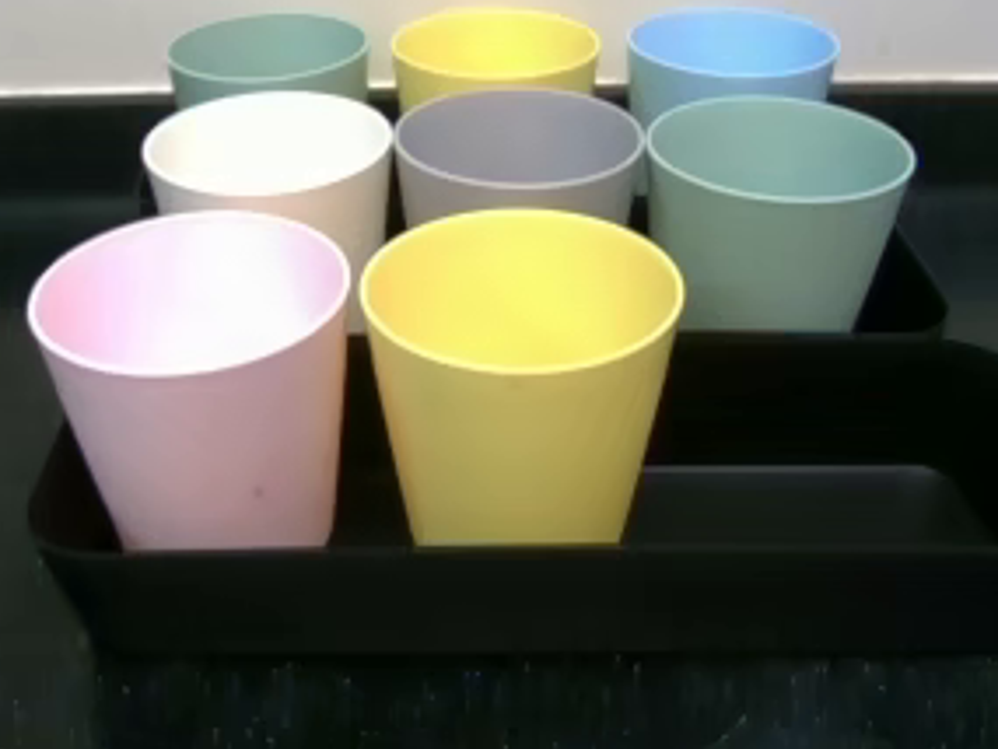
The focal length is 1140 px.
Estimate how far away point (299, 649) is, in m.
0.282
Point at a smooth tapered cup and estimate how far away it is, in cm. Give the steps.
Location: (817, 208)
Endpoints: (653, 215), (894, 215)
Apparent span = 894 − 653 = 241 px
True span ≈ 6.7 cm
Distance = focal length × true span ÷ apparent span = 1140 × 6.7 ÷ 241 = 31.7 cm
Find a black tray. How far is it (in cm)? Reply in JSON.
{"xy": [873, 502], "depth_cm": 32.9}
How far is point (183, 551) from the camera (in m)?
0.261
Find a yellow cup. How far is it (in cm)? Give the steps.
Location: (523, 299)
Endpoints: (520, 210), (526, 539)
Apparent span = √((526 − 520)² + (539 − 210)²) = 329 px
True span ≈ 8.5 cm
Distance = focal length × true span ÷ apparent span = 1140 × 8.5 ÷ 329 = 29.5 cm
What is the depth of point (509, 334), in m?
0.306
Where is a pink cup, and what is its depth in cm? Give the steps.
Location: (187, 309)
Endpoints: (189, 215), (189, 547)
Apparent span = 547 − 215 = 332 px
True span ≈ 8.4 cm
Distance = focal length × true span ÷ apparent span = 1140 × 8.4 ÷ 332 = 28.8 cm
